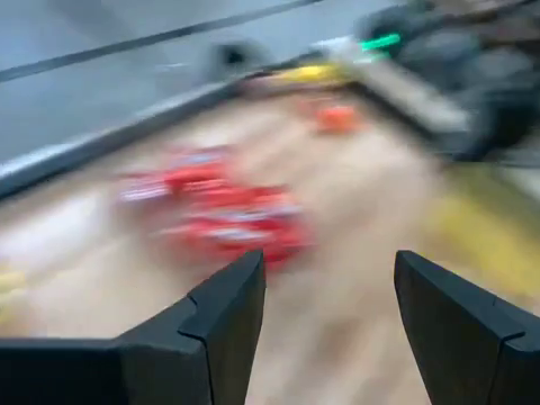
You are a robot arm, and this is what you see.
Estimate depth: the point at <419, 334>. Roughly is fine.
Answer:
9 cm
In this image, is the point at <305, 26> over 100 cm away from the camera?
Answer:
yes
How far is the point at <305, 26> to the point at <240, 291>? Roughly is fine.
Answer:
321 cm
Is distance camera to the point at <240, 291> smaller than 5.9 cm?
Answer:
no
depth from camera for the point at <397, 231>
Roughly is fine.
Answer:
50 cm
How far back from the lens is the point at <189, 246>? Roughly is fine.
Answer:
37 cm
